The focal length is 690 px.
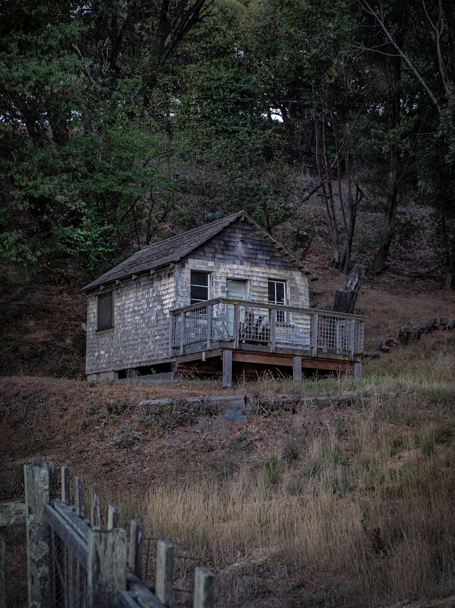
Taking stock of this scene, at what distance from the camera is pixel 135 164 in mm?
32906

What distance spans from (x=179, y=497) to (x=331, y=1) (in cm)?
3004

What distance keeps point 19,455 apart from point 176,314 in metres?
8.16

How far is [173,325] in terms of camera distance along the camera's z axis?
21.7 metres

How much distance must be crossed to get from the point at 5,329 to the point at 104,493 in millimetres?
17775

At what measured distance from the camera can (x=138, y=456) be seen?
13.9 m

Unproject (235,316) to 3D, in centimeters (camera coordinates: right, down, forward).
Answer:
(21, 35, 1952)

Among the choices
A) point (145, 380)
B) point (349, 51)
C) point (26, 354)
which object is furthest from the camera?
point (349, 51)

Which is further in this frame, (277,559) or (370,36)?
(370,36)

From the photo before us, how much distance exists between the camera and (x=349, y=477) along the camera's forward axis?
36.1ft

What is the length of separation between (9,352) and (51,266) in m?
7.79

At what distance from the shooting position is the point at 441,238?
3806 cm

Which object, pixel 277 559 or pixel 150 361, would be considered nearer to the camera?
pixel 277 559

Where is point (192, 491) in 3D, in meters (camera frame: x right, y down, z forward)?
(-0.54, 2.82, 10.44)

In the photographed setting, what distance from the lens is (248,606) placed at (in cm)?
678

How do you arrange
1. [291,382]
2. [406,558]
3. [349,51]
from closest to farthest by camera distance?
1. [406,558]
2. [291,382]
3. [349,51]

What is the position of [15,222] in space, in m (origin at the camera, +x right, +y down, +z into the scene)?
(-9.54, -3.67, 31.11)

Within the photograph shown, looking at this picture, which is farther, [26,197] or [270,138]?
[270,138]

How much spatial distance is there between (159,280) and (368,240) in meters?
19.9

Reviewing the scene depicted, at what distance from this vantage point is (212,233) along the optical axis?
2262 cm

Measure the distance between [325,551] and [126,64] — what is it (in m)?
35.0

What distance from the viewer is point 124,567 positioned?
10.8 ft

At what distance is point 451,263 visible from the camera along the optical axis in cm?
3806
